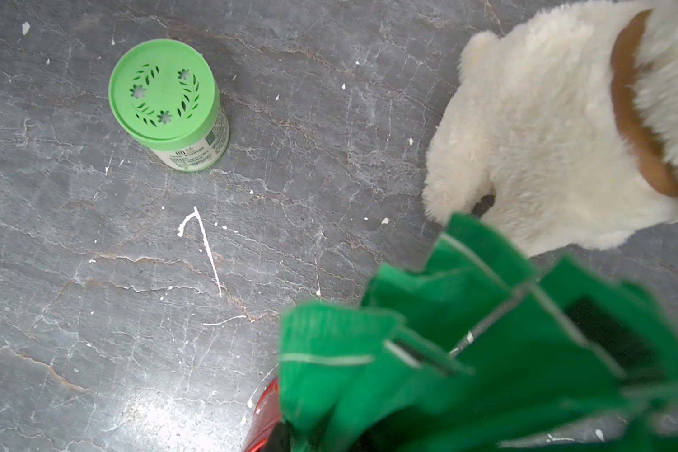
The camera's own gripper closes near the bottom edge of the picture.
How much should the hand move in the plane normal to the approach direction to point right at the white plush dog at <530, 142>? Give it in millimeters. 114 millimeters right and 68 millimeters up.
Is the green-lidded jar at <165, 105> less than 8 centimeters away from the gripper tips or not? No.
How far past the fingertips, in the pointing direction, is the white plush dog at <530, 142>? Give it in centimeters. Approximately 11.8 centimeters.
